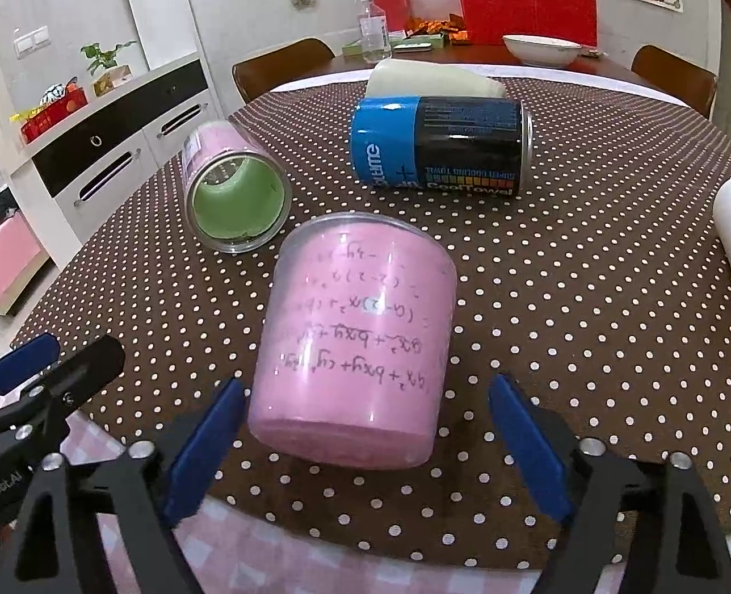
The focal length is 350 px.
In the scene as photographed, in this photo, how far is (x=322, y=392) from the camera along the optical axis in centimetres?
8.5

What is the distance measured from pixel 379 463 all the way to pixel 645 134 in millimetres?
430

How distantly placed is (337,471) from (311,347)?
56 mm

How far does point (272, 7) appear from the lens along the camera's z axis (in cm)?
96.1

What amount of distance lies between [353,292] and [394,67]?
23.7 cm

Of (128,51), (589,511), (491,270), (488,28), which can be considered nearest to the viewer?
(589,511)

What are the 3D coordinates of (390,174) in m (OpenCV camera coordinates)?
(0.016, -0.079, 0.218)

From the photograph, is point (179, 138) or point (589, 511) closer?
point (589, 511)

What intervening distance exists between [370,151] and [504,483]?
194 mm

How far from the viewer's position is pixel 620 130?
0.927 ft

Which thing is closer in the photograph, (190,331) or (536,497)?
(536,497)

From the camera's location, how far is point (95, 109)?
2.475ft

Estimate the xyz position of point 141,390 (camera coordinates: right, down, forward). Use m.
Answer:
(-0.118, 0.051, 0.154)

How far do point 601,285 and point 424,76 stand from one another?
19.9 centimetres

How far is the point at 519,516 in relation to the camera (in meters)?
0.09

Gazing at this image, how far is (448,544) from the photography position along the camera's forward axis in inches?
3.56

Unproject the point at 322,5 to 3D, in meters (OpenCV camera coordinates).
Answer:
(-0.160, -1.052, 0.938)

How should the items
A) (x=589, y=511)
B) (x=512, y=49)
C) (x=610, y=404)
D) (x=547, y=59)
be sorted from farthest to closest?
1. (x=512, y=49)
2. (x=547, y=59)
3. (x=610, y=404)
4. (x=589, y=511)

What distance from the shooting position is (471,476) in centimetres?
10.8

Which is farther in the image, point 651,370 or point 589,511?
point 651,370

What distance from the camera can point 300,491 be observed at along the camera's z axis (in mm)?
111

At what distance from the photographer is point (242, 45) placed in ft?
3.62

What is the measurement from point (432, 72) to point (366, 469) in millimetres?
268
